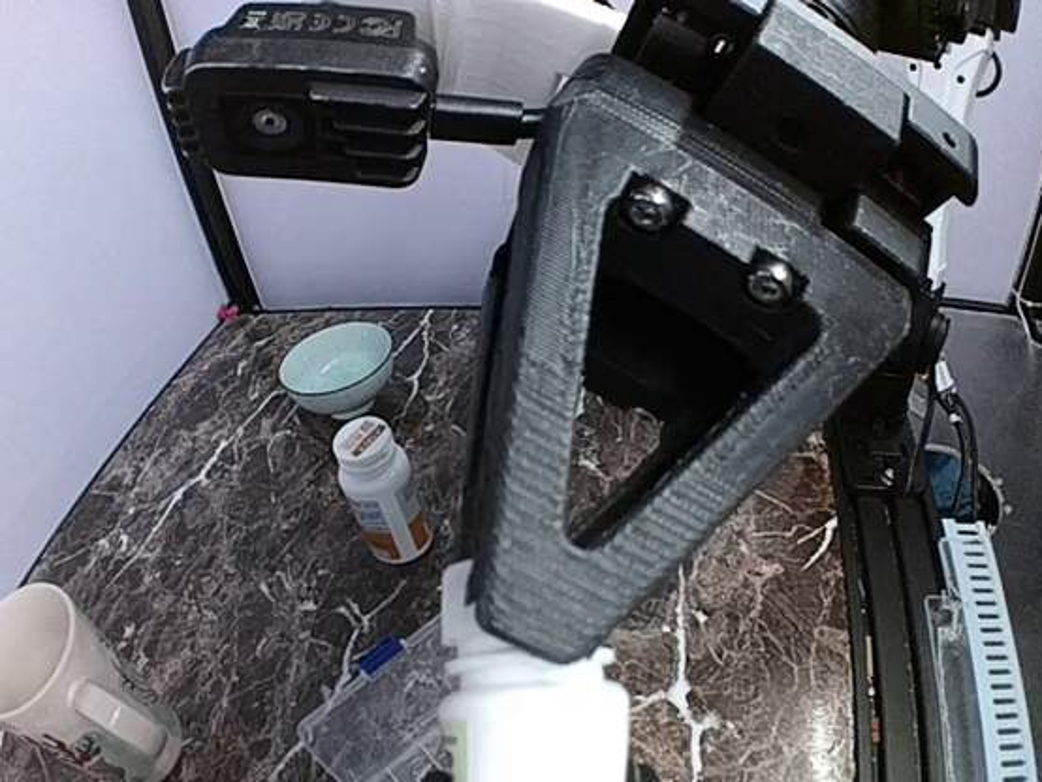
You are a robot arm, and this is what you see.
Say the depth of the white bottle at pixel x=377, y=480.
A. 16.2in
B. 11.1in
Answer: A
Say the depth of the bowl at pixel x=318, y=375.
A. 40.0in
B. 23.1in
Answer: B
will need to grip the white bottle at pixel x=377, y=480, how wide is it
A. 1.0in
B. 1.8in
Answer: B
